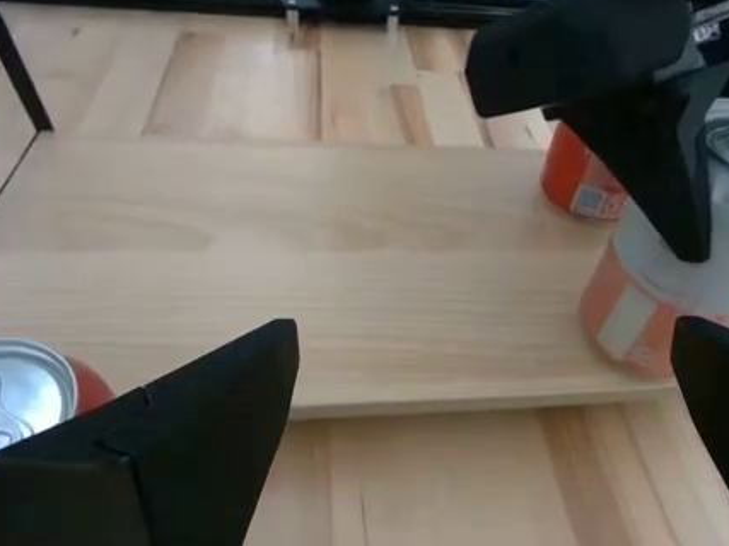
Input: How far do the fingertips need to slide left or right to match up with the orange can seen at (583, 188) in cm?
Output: To line the gripper up with the orange can seen at (583, 188), it needs to move 7.5 cm to the right.
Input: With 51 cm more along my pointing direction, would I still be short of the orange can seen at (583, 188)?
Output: Nope
